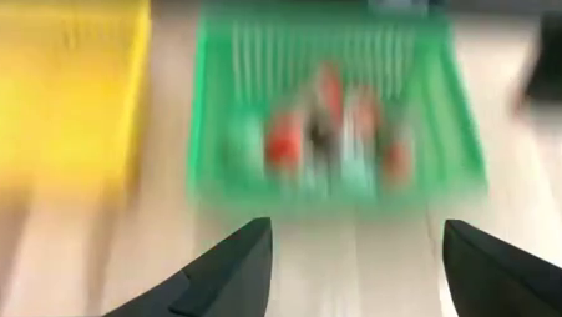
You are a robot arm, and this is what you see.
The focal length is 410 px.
nearer item, the point at column 527, row 94 vs the point at column 158, row 107: The point at column 527, row 94
depth at the point at column 96, row 250: 231 mm
the point at column 330, row 58 z-depth: 267 mm
direct distance the point at column 330, row 58–the point at column 413, row 106: 64 mm
the point at column 312, row 235 distance from viewpoint: 239 mm
measured depth of the point at column 335, row 302: 221 mm
the point at column 413, row 106 depth from viewpoint: 266 mm
real distance the point at column 335, row 302 to the point at column 527, row 94: 144 mm
